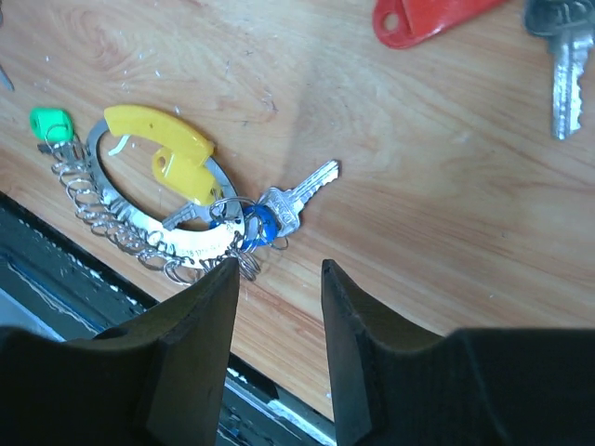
(1) The red tag at (403, 22) would linger in the frame longest under a pan in which direction, left or right?
Solution: Right
(2) If the yellow tag at (178, 163) and the red tag at (403, 22) got mixed up and traded places, where would the red tag at (403, 22) sit relative to the yellow tag at (178, 163) afterward, left or right?
Solution: Left
(3) If someone denied that the red tag at (403, 22) is farther from the camera than the yellow tag at (178, 163), would they be wrong or right?
Solution: Right
(4) Which of the yellow tag at (178, 163) or the red tag at (403, 22) survives longer if the picture is cropped upward from its bottom?
Solution: The red tag
(5) If a curtain were drawn across the photo starting from the left edge, would the yellow tag at (178, 163) be hidden before the centre is?
Solution: Yes
